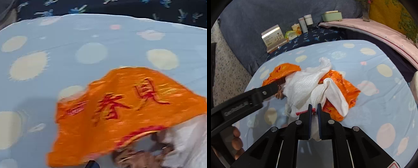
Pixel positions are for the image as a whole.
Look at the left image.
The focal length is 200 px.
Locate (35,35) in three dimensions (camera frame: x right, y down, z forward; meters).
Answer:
(-0.128, -0.090, 0.340)

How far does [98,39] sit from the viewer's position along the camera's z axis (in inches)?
12.16

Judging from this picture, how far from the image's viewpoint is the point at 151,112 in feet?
0.485

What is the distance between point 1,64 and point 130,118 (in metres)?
0.245

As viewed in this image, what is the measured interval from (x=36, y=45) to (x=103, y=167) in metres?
0.234

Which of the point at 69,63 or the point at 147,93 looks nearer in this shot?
the point at 147,93

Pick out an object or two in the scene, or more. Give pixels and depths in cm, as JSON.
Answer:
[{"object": "brown crumpled scrap", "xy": [141, 160], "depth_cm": 15.1}, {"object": "orange wrapper", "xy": [123, 119], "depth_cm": 14.7}]

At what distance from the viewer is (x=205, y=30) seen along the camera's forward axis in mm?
339

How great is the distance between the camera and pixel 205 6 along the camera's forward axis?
1.950ft

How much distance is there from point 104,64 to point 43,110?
10.1cm

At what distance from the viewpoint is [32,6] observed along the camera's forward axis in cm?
49.3

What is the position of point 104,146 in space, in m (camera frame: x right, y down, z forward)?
(-0.001, 0.044, 0.136)

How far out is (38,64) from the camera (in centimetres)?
27.8

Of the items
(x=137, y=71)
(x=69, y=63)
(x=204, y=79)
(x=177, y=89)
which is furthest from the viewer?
(x=69, y=63)

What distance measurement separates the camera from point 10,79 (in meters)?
0.261

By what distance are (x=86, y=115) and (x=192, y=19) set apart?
0.610 m

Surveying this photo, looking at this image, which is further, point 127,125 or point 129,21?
point 129,21

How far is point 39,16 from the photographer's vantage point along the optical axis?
44.4 centimetres
